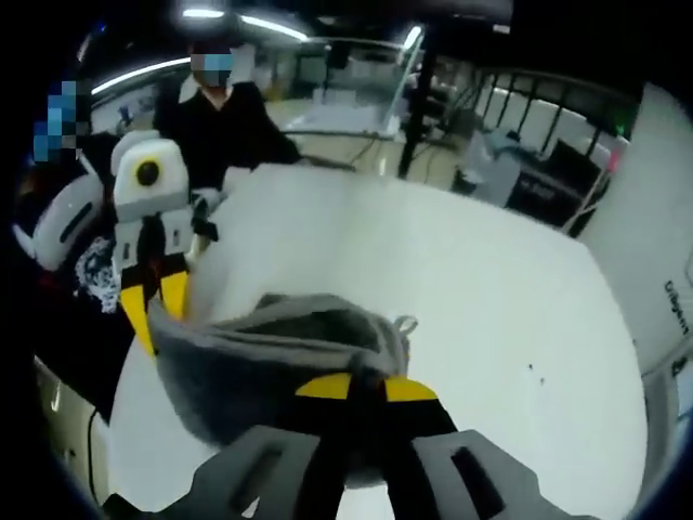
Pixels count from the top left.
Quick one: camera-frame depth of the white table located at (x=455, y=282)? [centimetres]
35.8 cm.
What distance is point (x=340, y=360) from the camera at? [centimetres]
12.2 cm.
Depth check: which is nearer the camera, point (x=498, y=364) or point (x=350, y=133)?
Point (x=498, y=364).
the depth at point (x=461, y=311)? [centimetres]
32.0 cm.
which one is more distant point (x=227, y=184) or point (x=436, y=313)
Point (x=227, y=184).
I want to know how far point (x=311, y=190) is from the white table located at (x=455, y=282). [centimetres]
35.5 cm.
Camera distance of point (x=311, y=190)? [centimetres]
48.2 cm.
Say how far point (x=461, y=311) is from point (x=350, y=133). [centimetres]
45.3 cm.
